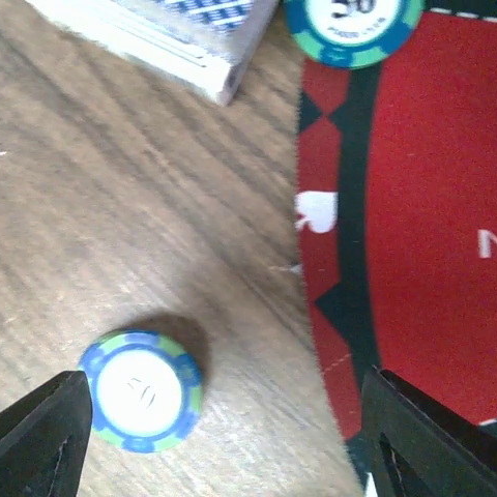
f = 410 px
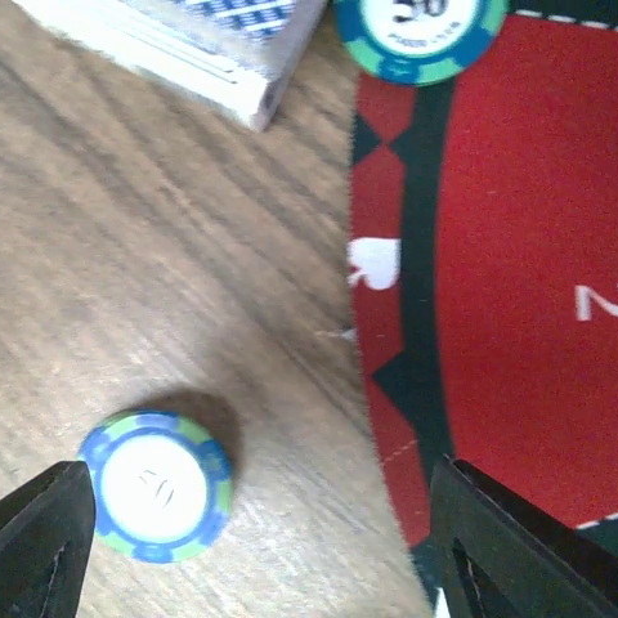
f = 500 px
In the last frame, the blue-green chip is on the right.
